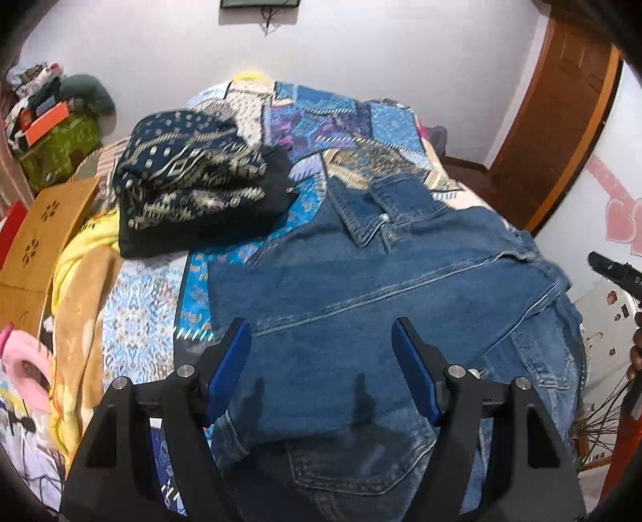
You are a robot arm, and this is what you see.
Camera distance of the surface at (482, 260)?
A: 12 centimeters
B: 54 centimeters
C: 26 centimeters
C
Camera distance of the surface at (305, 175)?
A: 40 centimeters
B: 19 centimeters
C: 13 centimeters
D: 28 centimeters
A
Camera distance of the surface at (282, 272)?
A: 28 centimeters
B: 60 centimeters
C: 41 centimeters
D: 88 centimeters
A
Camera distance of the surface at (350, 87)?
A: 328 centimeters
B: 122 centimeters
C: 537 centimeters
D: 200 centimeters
B
